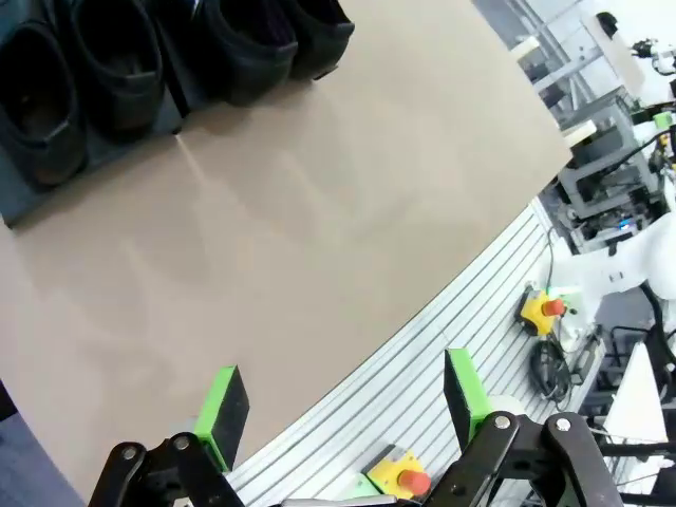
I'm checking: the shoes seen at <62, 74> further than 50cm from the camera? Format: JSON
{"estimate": false}
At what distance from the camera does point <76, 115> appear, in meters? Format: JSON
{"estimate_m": 0.235}
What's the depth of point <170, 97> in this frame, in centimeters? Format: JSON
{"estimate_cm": 35.2}
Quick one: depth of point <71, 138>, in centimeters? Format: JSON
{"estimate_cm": 24.2}
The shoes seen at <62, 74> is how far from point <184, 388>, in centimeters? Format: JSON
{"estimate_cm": 32.1}
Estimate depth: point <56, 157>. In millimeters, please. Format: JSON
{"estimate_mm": 240}
